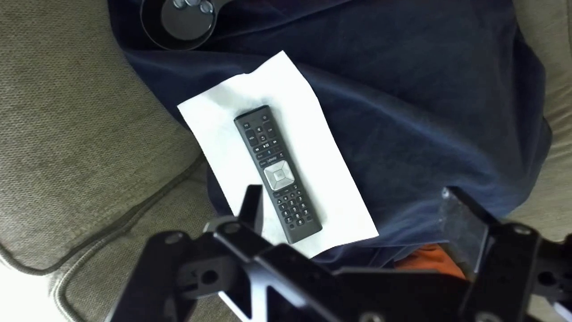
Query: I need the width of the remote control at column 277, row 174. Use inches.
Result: 1.8 in.
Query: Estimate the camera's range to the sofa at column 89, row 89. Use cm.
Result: 38.3 cm.
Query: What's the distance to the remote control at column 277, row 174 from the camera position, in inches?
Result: 17.4 in.
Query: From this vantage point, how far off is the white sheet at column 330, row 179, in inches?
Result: 17.6 in.
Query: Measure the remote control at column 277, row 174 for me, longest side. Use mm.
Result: 190 mm.
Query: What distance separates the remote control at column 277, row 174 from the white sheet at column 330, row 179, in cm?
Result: 7.4 cm.
